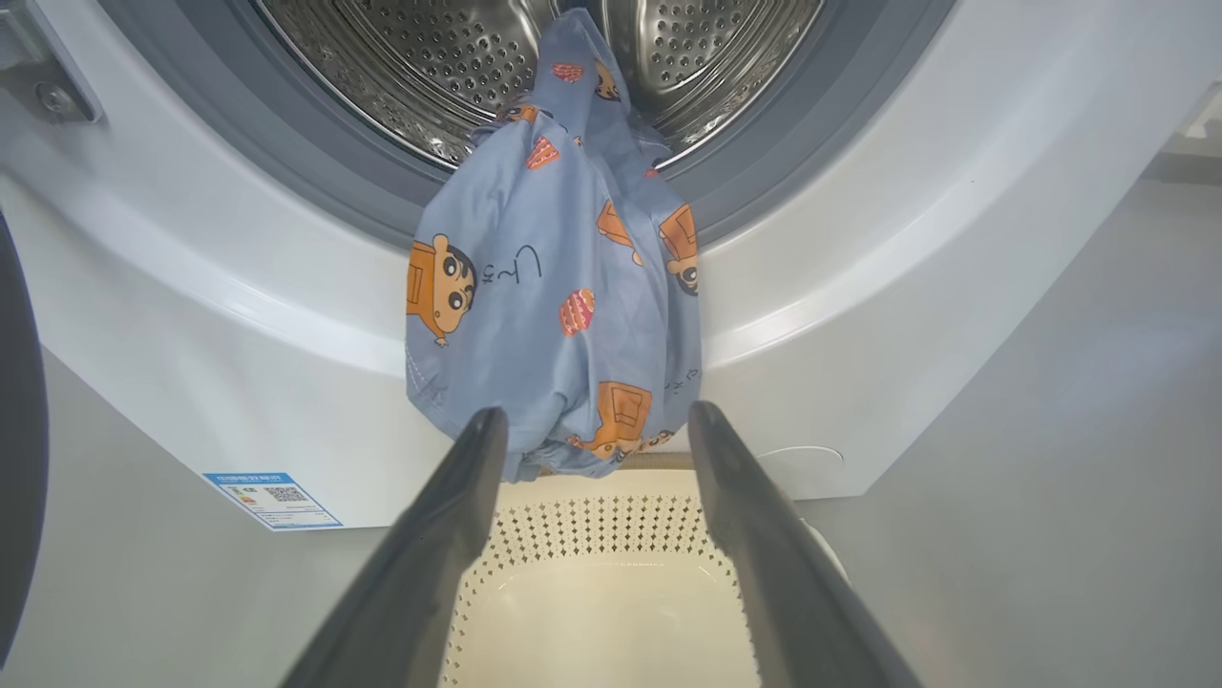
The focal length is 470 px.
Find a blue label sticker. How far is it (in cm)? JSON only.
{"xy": [272, 499], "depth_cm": 37.7}
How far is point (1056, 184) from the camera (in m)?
0.208
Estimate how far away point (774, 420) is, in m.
0.341
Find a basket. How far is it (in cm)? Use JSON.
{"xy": [592, 534], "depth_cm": 41.1}
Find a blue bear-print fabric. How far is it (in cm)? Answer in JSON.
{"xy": [555, 305], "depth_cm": 18.6}
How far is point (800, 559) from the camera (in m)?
0.064
